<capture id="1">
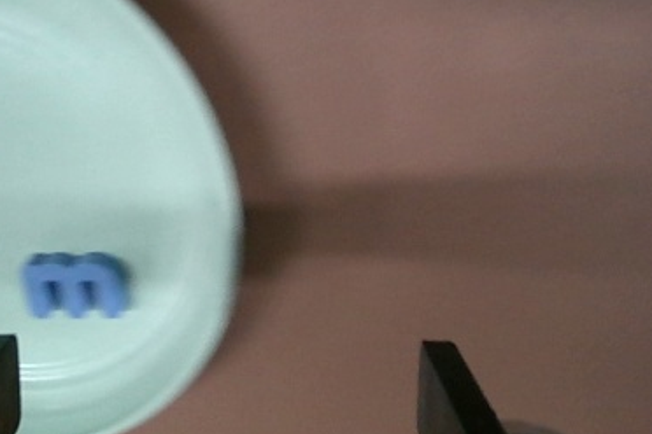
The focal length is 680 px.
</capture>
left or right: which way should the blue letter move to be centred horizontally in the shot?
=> right
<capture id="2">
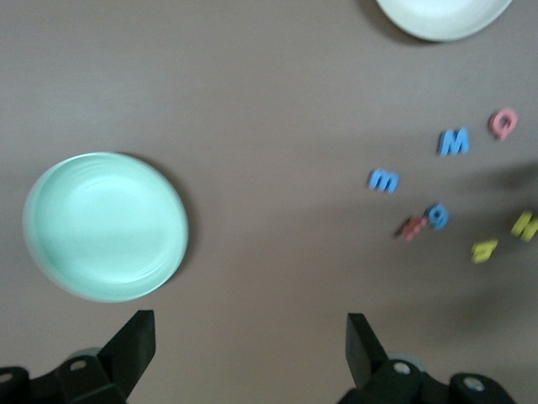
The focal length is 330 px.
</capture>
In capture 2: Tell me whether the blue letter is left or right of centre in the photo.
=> right
